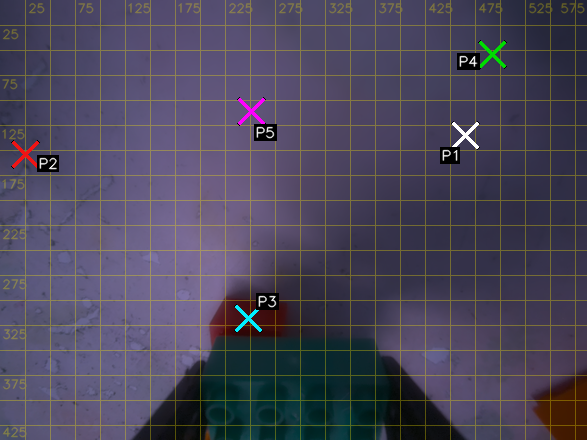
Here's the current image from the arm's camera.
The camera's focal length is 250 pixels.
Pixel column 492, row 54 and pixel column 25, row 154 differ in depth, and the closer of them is pixel column 492, row 54.
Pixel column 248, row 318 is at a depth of 0.11 m.
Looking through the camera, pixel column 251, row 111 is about 0.10 m away.
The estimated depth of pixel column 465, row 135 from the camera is 0.10 m.
